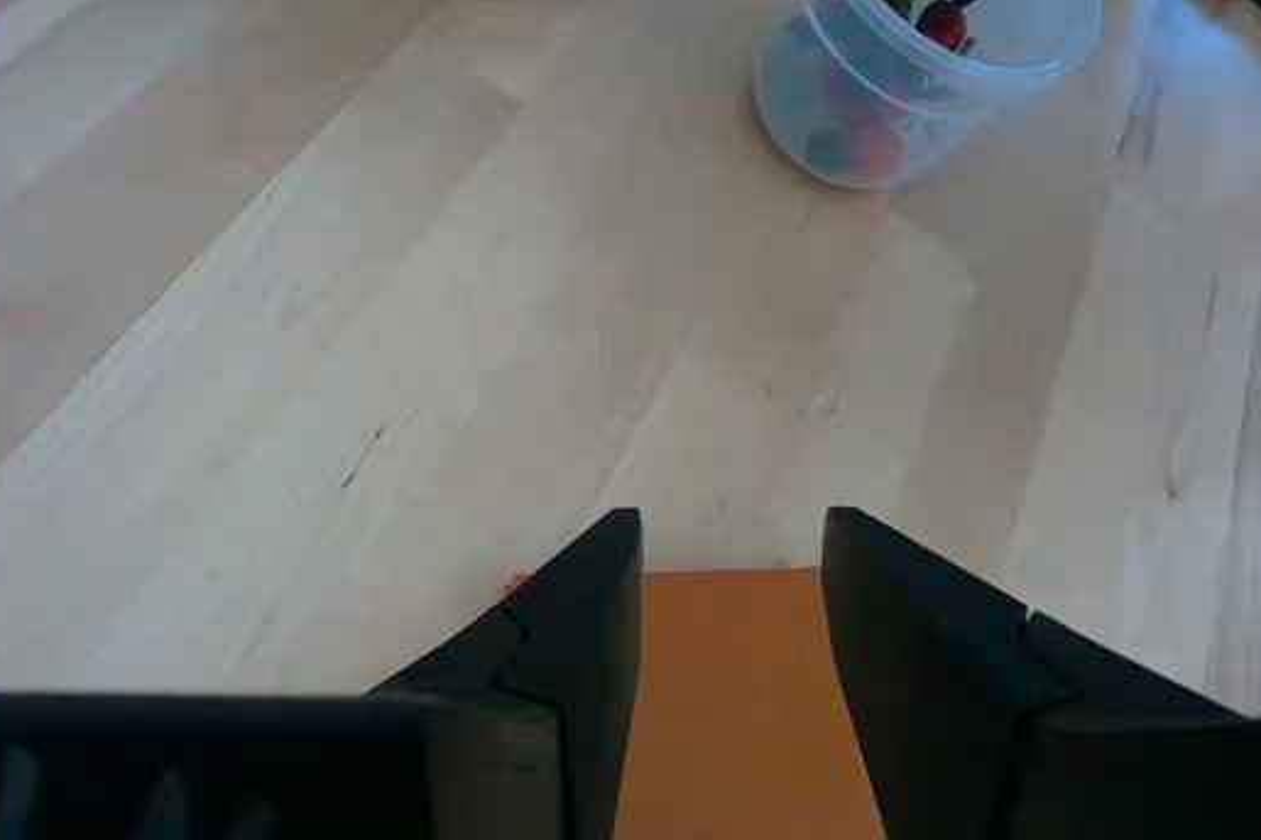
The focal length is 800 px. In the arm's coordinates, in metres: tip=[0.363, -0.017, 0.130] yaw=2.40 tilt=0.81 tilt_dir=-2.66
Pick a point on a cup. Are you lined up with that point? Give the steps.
Cup: pixel (914, 69)
Spot straight below the gripper: (515, 648)
Gap right in the picture ≈ 0.099 m
Gap up in the picture ≈ 0.172 m
Picture right, in the arm's axes = (cos(yaw), sin(yaw)) = (cos(2.40), sin(2.40)) = (-0.737, 0.675)
Picture up, in the arm's axes = (-sin(yaw), cos(yaw)) = (-0.675, -0.737)
Move = gap right × picture right + gap up × picture up = 0.099 × (-0.737, 0.675) + 0.172 × (-0.675, -0.737) = (-0.189, -0.060) m
New position = tip + move = (0.363, -0.017) + (-0.189, -0.060) = (0.174, -0.077) m
Distance to move = √((-0.189)² + (-0.060)²) = 0.198 m
Lined up (within 0.02 m)? 0.198 ≥ 0.02, so no
